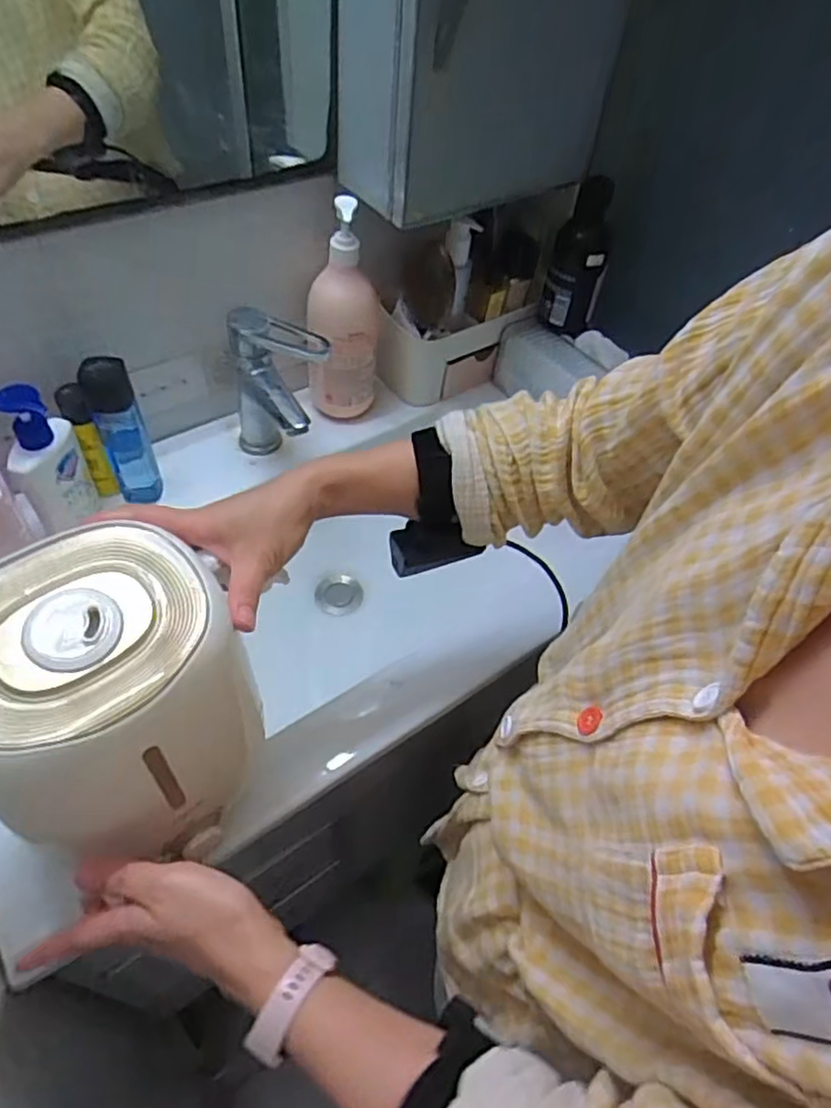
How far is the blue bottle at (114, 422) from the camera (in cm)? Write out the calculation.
Edges: (96, 356), (145, 503)
Physical size ≈ 15.7 cm
Size in pixels = sqrt((145 - 96)^2 + (503 - 356)^2) = 155 px
Focal length ≈ 670 px
Distance from the camera = focal length * physical size / size in pixels = 670 * 15.7 / 155 = 67.9 cm
